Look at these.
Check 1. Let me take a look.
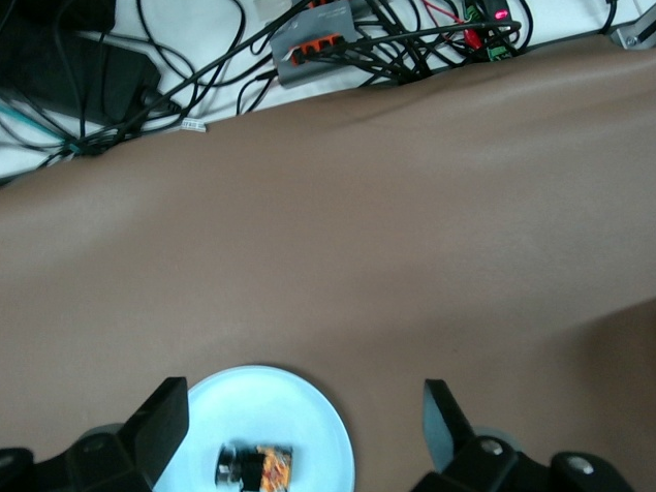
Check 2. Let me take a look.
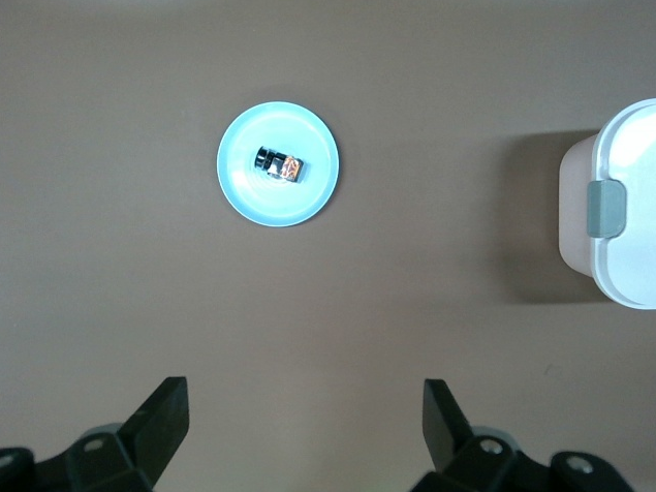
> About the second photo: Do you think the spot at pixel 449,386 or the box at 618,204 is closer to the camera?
box at 618,204
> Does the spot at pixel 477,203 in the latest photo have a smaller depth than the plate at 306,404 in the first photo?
No
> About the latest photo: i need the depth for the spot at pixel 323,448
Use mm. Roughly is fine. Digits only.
666
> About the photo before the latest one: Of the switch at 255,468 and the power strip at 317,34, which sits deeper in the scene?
power strip
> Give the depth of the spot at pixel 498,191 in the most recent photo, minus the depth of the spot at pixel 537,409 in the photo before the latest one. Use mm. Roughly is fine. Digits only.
211
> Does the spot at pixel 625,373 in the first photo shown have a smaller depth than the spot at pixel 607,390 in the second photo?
Yes
